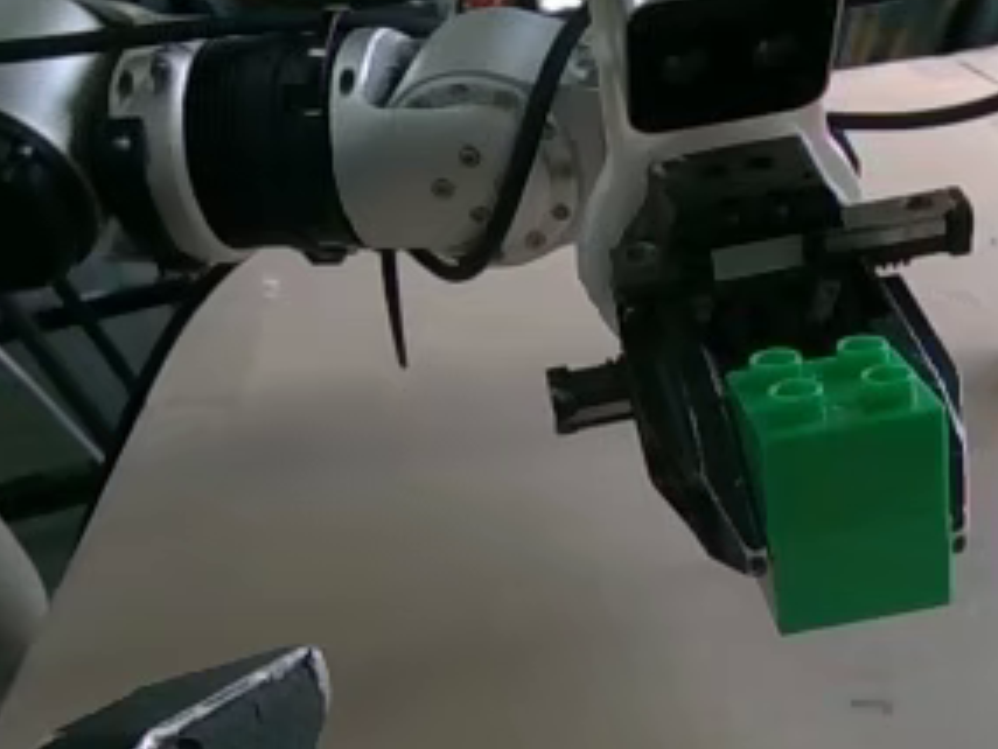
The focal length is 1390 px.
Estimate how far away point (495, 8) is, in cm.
35.2
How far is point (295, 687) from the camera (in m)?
0.099
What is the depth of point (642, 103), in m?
0.270
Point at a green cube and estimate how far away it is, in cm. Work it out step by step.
Position in the image: (845, 435)
Edges: (830, 359), (878, 613)
Apparent size = √((878 - 830)² + (613 - 359)²) = 258 px
Actual size ≈ 4.5 cm
Distance = focal length · actual size / apparent size = 1390 · 4.5 / 258 = 24.2 cm
